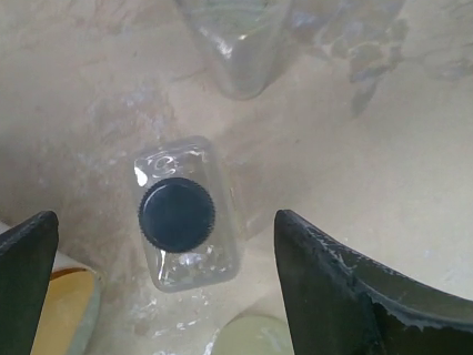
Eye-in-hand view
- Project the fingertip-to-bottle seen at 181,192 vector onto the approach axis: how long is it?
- roughly 0.038 metres
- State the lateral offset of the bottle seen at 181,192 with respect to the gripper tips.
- right 0.005 metres
